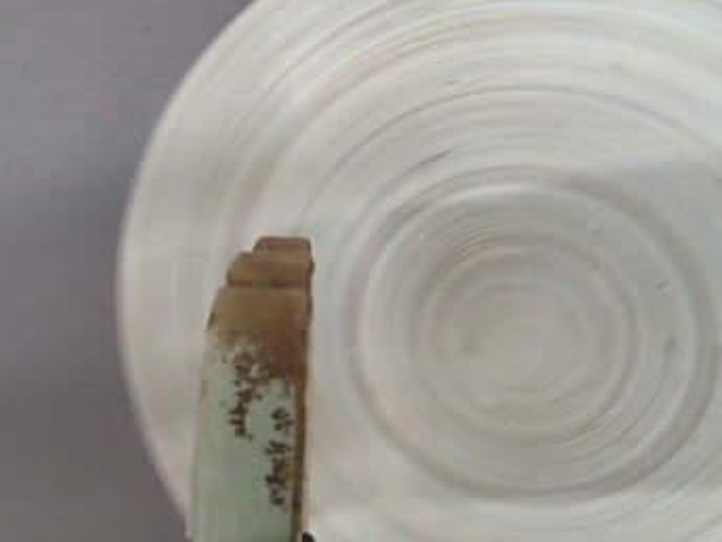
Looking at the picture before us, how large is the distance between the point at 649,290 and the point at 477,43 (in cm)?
10.2

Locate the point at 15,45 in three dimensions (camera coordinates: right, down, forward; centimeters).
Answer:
(-14.9, -9.8, 34.1)

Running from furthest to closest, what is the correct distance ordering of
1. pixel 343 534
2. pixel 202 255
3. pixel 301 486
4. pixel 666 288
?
pixel 343 534
pixel 202 255
pixel 666 288
pixel 301 486

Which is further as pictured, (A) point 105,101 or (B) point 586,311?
(A) point 105,101

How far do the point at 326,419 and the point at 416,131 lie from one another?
4.81 inches

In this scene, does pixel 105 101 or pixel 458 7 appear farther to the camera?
pixel 105 101

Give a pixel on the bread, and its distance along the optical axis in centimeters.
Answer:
(252, 429), 12.7 centimeters

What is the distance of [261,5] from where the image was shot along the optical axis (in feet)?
0.881

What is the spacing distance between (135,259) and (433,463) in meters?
0.142

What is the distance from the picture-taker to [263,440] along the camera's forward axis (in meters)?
0.126

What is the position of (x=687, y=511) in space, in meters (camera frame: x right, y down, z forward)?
(0.116, 0.086, 0.296)

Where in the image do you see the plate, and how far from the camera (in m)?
[720,152], 0.260 m

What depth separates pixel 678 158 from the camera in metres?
0.265

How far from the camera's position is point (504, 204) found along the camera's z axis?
0.289 m

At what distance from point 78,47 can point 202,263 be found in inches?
4.32

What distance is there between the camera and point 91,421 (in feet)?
1.234

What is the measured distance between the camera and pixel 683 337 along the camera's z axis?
11.10 inches

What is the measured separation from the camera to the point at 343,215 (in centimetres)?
30.3

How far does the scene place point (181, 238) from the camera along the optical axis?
30.8 cm
